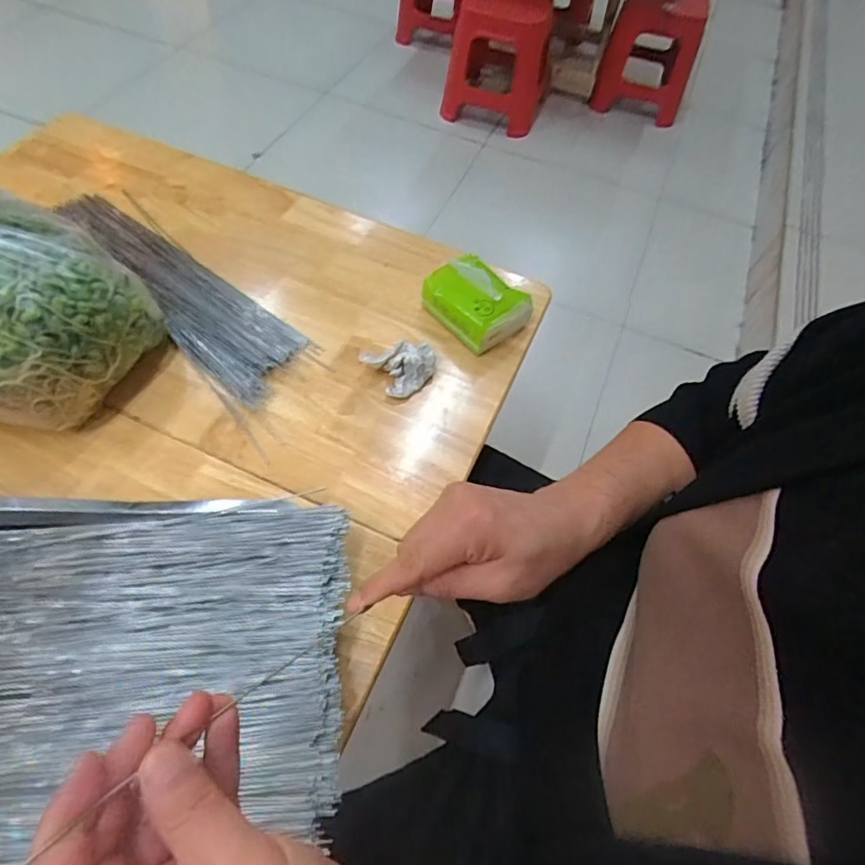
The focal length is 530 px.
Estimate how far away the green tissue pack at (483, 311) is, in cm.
61.0
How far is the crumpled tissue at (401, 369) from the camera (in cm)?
57.2
